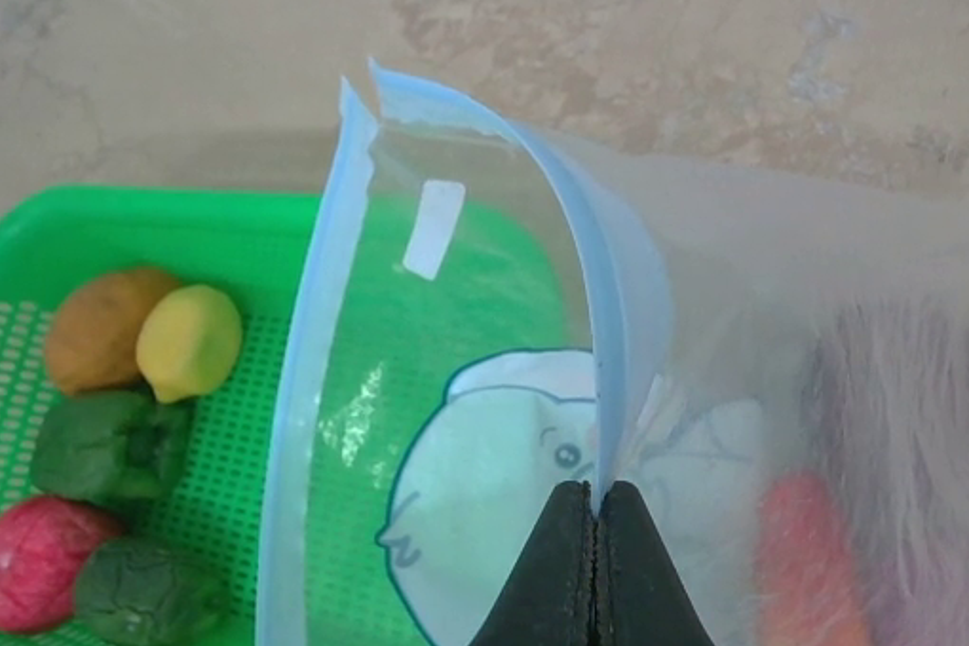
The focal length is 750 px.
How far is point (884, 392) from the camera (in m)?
0.34
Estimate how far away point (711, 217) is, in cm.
38.9
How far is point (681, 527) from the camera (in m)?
0.35
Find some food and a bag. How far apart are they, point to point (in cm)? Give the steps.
Food: at (143, 595), depth ≈ 37.8 cm
Bag: at (747, 398), depth ≈ 35.6 cm
Difference in the image plane ≈ 32.0 cm
Depth difference = 37.8 - 35.6 = 2.2 cm
Distance = √(difference in the image plane² + depth difference²) = √(32.0² + 2.2²) = 32.1 cm
